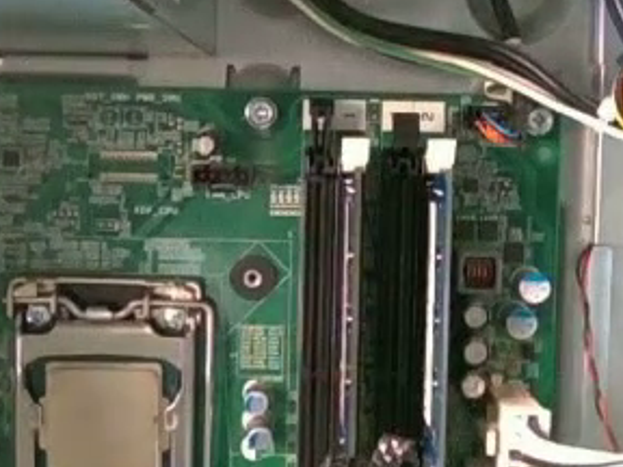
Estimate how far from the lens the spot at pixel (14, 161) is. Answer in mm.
224 mm
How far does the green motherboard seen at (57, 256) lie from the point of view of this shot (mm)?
227 mm
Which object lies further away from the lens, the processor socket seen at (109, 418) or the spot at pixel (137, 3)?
the processor socket seen at (109, 418)
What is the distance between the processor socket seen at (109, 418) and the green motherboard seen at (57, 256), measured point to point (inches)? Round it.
2 in
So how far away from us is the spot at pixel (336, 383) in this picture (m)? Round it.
0.22 m
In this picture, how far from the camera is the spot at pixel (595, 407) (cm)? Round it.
25 cm
